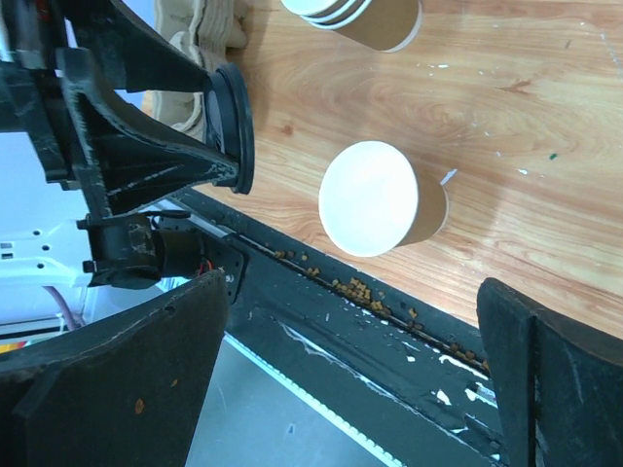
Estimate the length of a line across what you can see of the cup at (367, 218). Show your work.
Physical span ≈ 8.4 cm
Endpoints: (343, 249), (411, 164)
Apparent span = √((411 - 343)² + (249 - 164)²) = 109 px
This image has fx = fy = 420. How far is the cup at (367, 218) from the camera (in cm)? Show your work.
Depth = focal length · physical span / apparent span = 420 · 8.4 / 109 = 32.4 cm
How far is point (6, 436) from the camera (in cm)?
6.0
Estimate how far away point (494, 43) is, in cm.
35.8
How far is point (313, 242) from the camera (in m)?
0.464
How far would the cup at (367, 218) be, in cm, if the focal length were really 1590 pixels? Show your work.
Depth = focal length · physical span / apparent span = 1590 · 8.4 / 109 = 122.5 cm
